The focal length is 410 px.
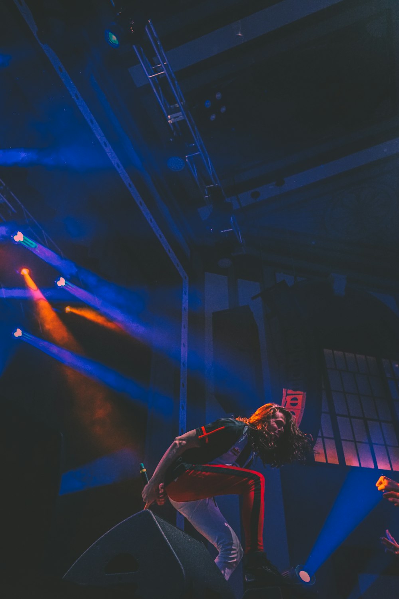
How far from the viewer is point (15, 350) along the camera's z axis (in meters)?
5.50

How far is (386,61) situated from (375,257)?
12.5 feet

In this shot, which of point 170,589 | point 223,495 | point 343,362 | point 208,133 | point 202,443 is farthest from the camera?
point 343,362

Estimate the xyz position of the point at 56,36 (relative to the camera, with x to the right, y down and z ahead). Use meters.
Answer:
(-1.27, -2.33, 3.64)

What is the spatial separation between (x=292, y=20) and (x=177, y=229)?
10.6 ft

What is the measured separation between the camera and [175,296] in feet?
20.7

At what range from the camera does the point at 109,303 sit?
6008 mm

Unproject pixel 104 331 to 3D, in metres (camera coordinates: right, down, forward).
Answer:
(-1.38, 0.47, 5.95)

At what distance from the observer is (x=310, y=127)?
20.5 ft

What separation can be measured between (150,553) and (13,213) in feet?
15.0

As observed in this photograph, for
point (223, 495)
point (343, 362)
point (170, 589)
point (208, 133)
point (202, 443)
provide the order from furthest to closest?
point (343, 362), point (208, 133), point (223, 495), point (202, 443), point (170, 589)

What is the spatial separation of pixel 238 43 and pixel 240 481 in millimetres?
5189

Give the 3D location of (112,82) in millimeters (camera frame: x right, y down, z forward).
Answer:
(-1077, -2672, 5056)

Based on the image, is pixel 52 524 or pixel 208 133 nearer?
pixel 52 524

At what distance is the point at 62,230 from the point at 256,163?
3.28m

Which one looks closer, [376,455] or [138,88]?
[138,88]

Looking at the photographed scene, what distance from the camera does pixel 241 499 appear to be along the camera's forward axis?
4.86 meters

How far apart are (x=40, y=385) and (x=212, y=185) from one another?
11.9 ft

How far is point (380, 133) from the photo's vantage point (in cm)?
649

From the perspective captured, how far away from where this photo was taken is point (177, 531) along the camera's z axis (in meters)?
1.85

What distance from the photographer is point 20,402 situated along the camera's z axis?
5.01 m

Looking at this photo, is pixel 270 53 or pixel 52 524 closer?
pixel 52 524

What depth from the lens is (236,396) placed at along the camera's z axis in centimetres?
543
